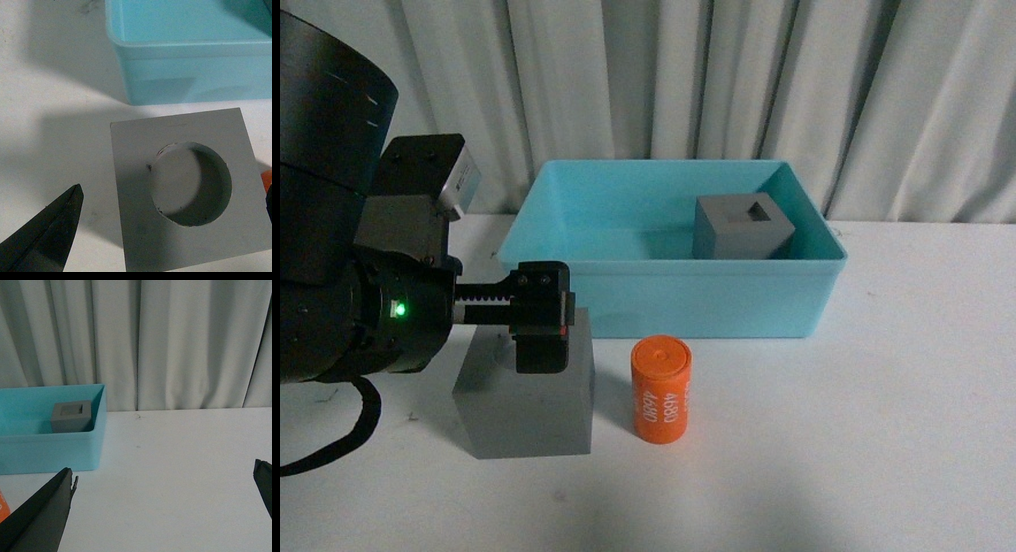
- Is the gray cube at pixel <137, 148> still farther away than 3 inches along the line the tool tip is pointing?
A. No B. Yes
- A.
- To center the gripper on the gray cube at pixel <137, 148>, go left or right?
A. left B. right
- A.
